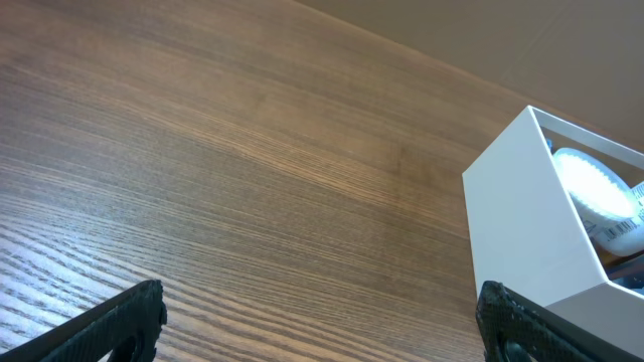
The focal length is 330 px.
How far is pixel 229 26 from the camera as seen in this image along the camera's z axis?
1.425 feet

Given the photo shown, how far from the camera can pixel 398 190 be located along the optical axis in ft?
1.08

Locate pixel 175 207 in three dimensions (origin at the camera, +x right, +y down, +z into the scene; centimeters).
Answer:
(-11.0, 1.9, 24.2)

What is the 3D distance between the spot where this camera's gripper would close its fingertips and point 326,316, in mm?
143

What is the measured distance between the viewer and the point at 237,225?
0.25 meters

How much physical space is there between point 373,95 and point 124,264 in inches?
13.49

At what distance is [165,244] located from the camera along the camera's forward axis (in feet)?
0.73

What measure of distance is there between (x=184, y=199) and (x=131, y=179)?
4.3 centimetres

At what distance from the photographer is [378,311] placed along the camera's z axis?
23.9 centimetres

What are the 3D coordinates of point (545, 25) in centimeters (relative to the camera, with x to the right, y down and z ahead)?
(35.3, -24.8, 51.2)

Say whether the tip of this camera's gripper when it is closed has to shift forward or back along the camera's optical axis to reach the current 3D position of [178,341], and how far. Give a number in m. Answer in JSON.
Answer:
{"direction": "forward", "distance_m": 0.093}

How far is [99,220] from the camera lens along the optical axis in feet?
0.72

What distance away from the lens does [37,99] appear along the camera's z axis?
10.44 inches

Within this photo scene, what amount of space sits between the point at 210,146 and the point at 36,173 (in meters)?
0.12

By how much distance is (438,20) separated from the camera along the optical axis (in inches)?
21.07

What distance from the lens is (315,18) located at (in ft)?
1.74

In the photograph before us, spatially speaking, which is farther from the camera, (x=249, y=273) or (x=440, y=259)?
(x=440, y=259)

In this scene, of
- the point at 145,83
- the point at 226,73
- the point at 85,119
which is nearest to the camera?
the point at 85,119

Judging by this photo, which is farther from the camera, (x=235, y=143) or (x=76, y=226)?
(x=235, y=143)

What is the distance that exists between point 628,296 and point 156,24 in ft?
1.61

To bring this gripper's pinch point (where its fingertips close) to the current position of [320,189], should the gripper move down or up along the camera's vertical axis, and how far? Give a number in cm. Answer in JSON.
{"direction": "up", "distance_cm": 2.7}

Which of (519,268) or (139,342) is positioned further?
(519,268)

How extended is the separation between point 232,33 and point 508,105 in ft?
1.49

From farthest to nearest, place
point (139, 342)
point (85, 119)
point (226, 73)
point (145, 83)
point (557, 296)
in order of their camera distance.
point (226, 73) > point (145, 83) > point (85, 119) > point (557, 296) > point (139, 342)

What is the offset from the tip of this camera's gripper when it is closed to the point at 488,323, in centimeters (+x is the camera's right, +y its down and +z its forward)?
(4.7, 0.5, -0.6)

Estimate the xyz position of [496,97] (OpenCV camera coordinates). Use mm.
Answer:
(296, -145, 554)

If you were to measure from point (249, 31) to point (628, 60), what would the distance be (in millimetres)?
603
